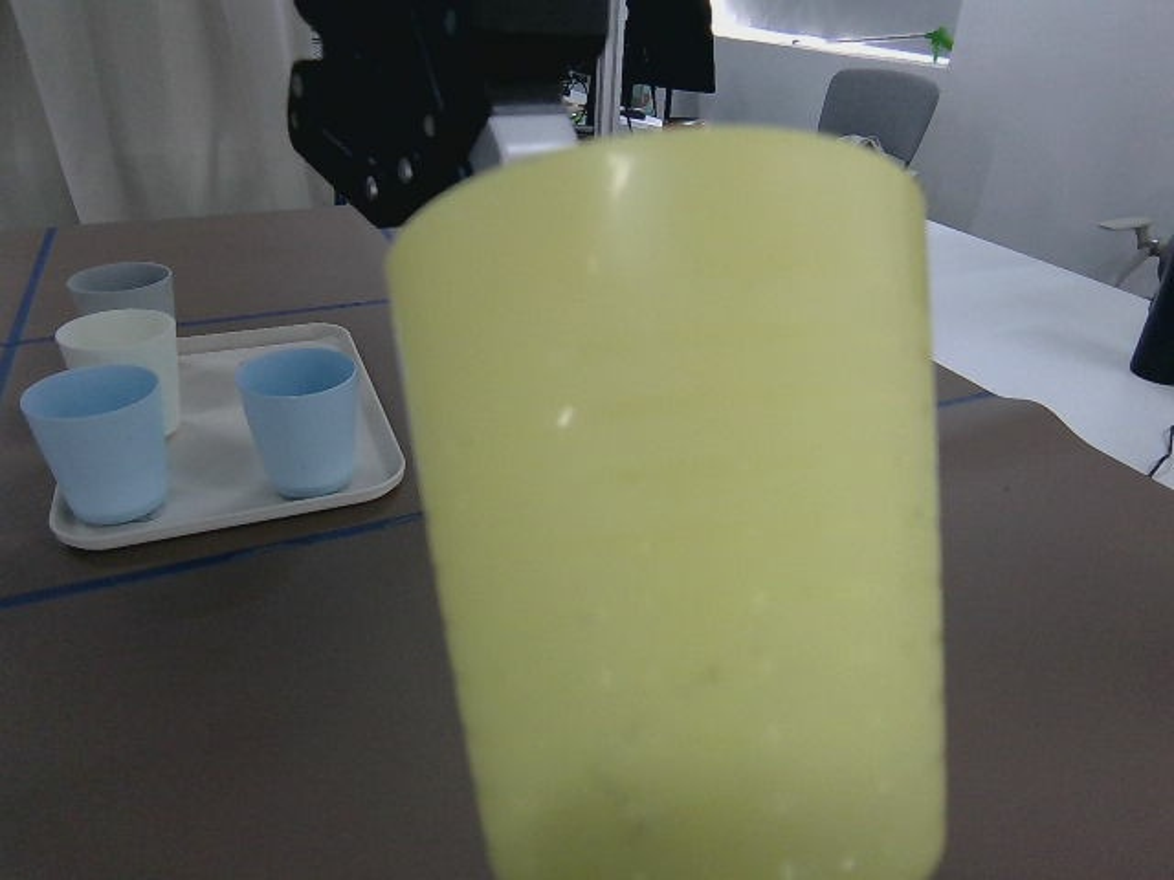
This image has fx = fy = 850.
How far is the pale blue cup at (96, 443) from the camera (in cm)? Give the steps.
Real size ~ 10.2 cm
Opposite edges: (86, 367), (108, 523)
Size in the image = sqrt((108 - 86)**2 + (523 - 367)**2) = 158 px
Distance = focal length * real size / size in the image = 850 * 10.2 / 158 = 54.9 cm
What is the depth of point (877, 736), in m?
0.14
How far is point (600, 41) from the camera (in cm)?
24.7
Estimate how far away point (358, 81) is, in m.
0.28
